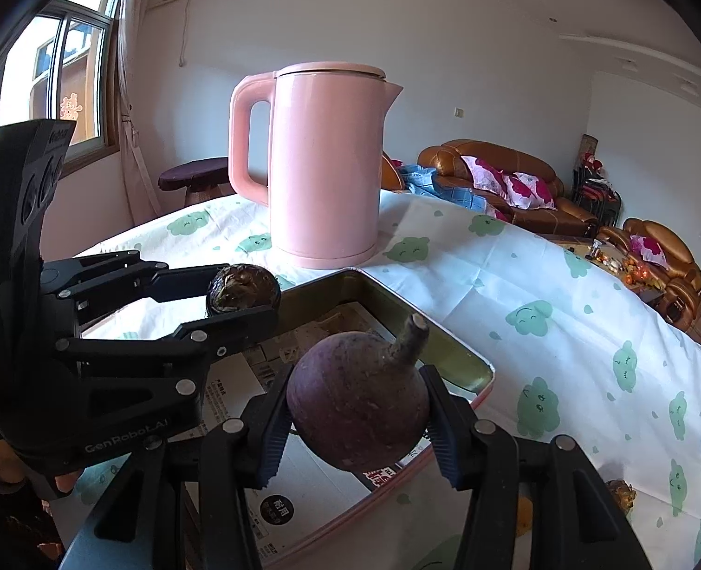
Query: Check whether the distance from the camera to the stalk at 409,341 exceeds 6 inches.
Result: Nope
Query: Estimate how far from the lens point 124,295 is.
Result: About 4.6 inches
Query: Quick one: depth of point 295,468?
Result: About 5.6 inches
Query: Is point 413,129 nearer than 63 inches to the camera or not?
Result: Nope
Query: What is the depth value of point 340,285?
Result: About 9.8 inches
